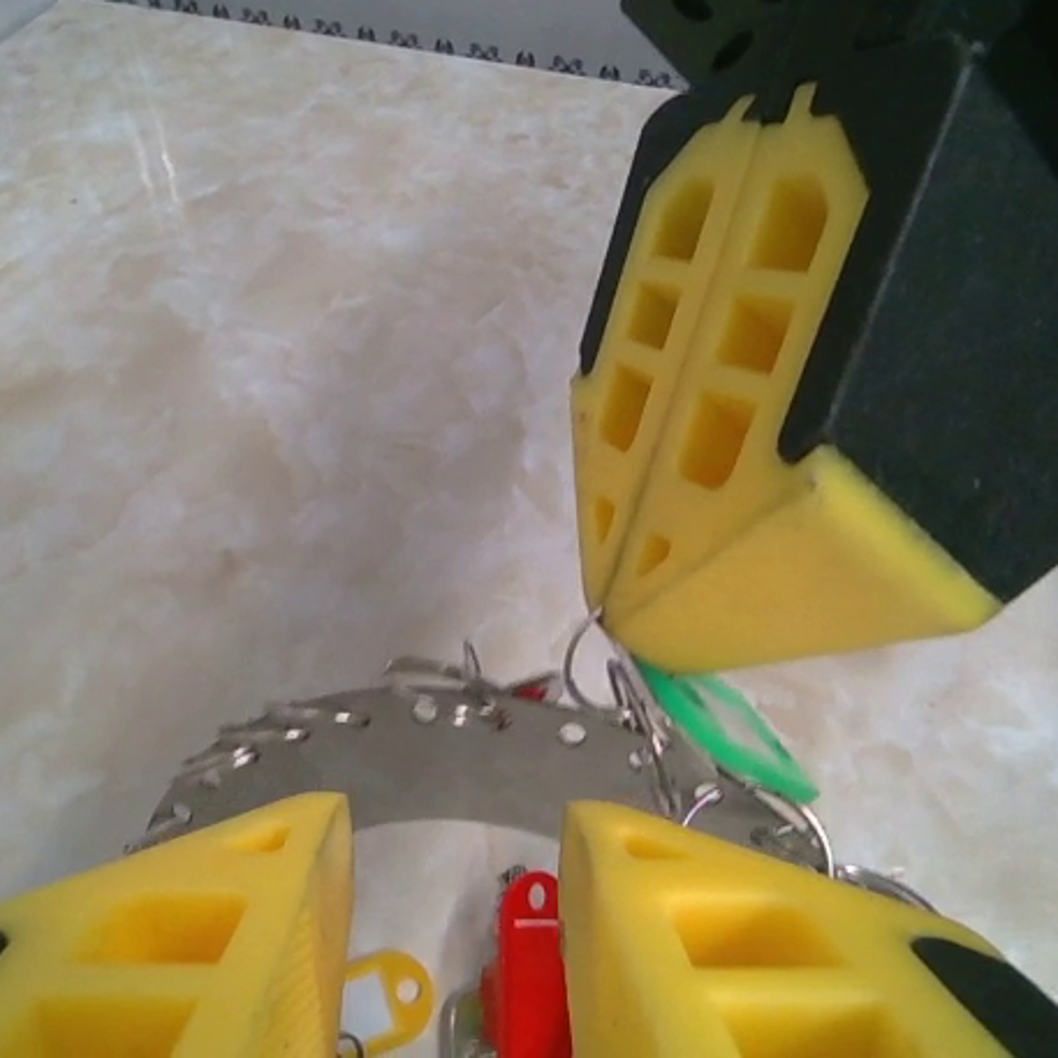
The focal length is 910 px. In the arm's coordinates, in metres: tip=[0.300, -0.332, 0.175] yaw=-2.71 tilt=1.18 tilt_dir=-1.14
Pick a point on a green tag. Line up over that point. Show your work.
Green tag: at (721, 721)
Going straight down, the gripper lands: below the picture
Gap right in the picture ≈ 0.035 m
Gap up in the picture ≈ 0.023 m
Picture right, in the arm's axes = (cos(yaw), sin(yaw)) = (cos(-2.71), sin(-2.71)) = (-0.908, -0.418)
Picture up, in the arm's axes = (-sin(yaw), cos(yaw)) = (0.418, -0.908)
Move = gap right · picture right + gap up · picture up = 0.035 · (-0.908, -0.418) + 0.023 · (0.418, -0.908) = (-0.022, -0.036) m
New position = tip + move = (0.300, -0.332) + (-0.022, -0.036) = (0.278, -0.368) m
Length of the move = √((-0.022)² + (-0.036)²) = 0.042 m
Lined up before moving (within 0.02 m)? 0.042 ≥ 0.02, so no
